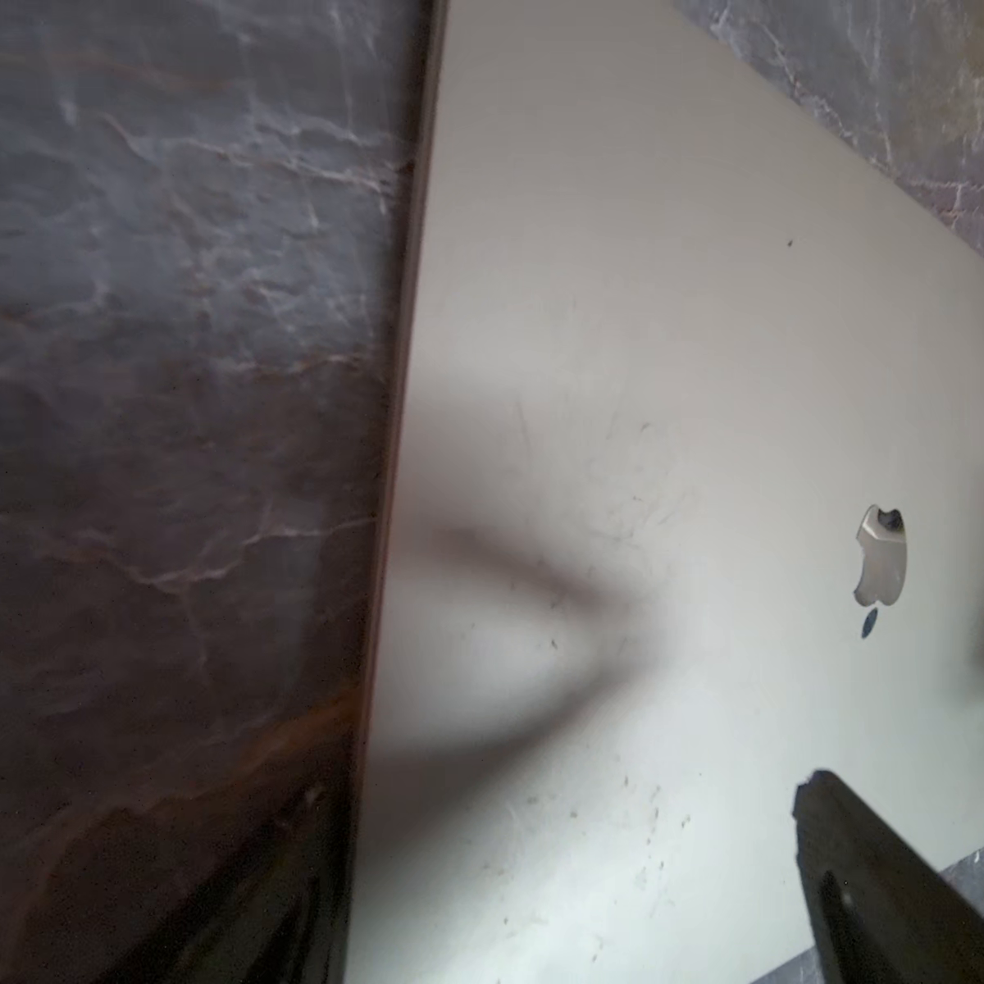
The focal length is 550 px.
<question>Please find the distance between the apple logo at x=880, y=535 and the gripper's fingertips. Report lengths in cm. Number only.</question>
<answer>12</answer>
